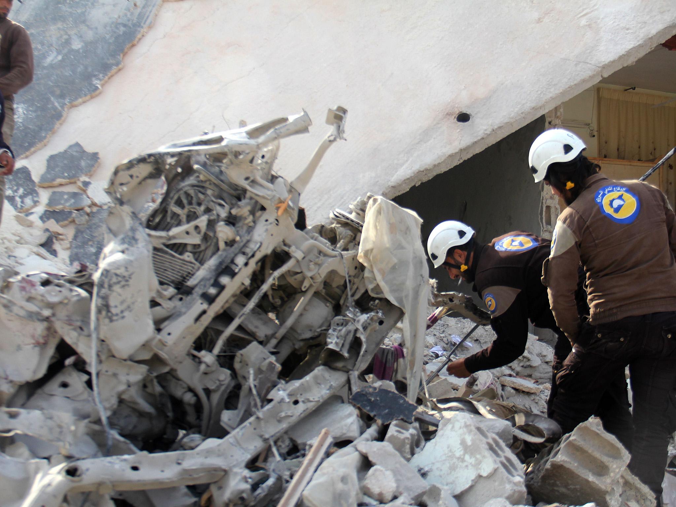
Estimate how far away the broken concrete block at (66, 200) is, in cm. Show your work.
Endpoints: (47, 202), (91, 202)
True span ~ 35.7 cm
Span in the image = 91 - 47 = 44 px
Focal length ~ 580 px
Depth = focal length * true span / span in the image = 580 * 35.7 / 44 = 470.6 cm
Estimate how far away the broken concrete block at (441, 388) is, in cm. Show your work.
Endpoints: (427, 391), (455, 391)
True span ~ 18.9 cm
Span in the image = 455 - 427 = 28 px
Depth = focal length * true span / span in the image = 580 * 18.9 / 28 = 391.5 cm
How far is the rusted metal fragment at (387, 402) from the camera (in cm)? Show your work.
Endpoints: (361, 389), (412, 422)
True span ~ 26.0 cm
Span in the image = sqrt((412 - 361)**2 + (422 - 389)**2) = 61 px
Depth = focal length * true span / span in the image = 580 * 26.0 / 61 = 247.2 cm
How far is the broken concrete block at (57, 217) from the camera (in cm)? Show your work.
Endpoints: (39, 217), (73, 219)
True span ~ 27.4 cm
Span in the image = sqrt((73 - 39)**2 + (219 - 217)**2) = 34 px
Depth = focal length * true span / span in the image = 580 * 27.4 / 34 = 467.4 cm
